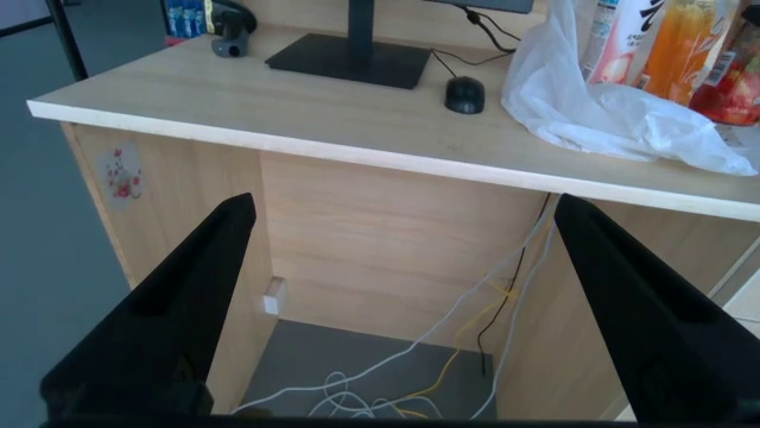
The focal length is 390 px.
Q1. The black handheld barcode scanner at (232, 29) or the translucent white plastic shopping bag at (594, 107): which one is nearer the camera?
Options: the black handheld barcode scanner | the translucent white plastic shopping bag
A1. the translucent white plastic shopping bag

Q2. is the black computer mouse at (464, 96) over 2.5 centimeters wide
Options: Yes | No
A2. Yes

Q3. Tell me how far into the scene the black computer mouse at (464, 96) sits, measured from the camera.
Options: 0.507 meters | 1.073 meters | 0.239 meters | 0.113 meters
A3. 0.507 meters

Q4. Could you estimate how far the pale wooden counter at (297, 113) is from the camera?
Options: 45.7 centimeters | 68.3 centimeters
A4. 45.7 centimeters

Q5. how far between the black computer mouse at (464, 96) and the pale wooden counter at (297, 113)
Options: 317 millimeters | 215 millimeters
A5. 215 millimeters

